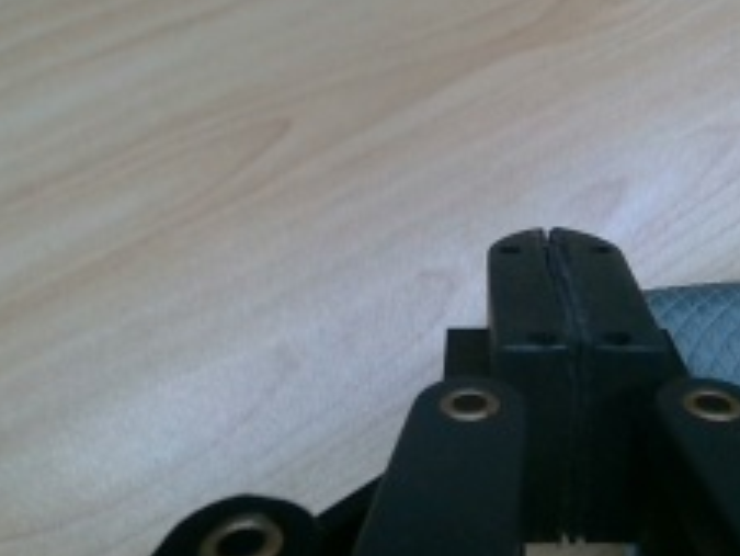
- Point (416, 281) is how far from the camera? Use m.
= 0.175
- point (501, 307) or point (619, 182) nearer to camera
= point (501, 307)
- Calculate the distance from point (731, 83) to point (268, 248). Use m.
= 0.132
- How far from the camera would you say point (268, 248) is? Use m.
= 0.186
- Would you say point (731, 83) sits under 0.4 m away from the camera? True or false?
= true
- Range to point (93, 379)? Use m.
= 0.180
